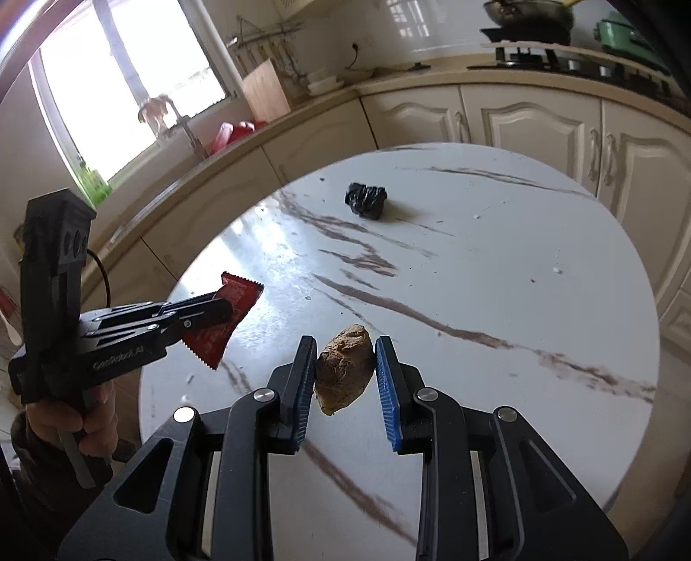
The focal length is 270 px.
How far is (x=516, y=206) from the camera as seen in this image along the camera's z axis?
0.685ft

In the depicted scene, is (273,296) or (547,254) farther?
(273,296)

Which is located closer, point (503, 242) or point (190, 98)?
point (503, 242)

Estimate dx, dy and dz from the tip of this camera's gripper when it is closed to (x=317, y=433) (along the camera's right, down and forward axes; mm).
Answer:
(-17, 57, 12)

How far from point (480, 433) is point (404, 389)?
0.03 meters

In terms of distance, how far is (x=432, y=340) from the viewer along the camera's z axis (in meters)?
0.16

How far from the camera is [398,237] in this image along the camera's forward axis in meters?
0.24

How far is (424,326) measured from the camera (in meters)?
0.17

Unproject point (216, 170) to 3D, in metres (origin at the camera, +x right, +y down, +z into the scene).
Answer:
(-0.341, -0.285, 0.611)

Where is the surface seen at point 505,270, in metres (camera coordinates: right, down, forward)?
(0.118, -0.005, 0.170)

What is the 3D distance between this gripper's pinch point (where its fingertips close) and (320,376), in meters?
0.02

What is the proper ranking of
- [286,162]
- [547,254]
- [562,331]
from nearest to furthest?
[562,331] < [547,254] < [286,162]

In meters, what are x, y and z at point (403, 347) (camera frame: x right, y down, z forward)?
(0.037, 0.044, 0.163)

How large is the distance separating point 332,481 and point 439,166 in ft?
1.14

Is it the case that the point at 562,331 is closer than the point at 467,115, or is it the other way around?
the point at 562,331

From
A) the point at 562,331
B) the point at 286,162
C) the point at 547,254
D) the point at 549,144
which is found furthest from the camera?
the point at 286,162

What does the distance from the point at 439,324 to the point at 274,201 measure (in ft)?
1.17

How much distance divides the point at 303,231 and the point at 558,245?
0.888 ft

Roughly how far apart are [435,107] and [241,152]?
0.58 meters

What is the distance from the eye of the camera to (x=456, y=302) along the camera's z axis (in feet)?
0.56

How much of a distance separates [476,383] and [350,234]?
0.19m

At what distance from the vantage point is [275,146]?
2.269 ft

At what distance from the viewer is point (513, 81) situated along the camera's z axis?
409 millimetres

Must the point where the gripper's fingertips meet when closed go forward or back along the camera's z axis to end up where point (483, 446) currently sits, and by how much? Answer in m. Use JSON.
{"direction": "back", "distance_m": 0.068}

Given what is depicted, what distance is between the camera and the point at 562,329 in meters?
0.12

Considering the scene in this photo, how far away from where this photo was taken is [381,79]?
830mm

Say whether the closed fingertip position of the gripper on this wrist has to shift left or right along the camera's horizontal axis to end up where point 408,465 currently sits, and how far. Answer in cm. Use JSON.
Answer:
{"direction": "right", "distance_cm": 3.2}
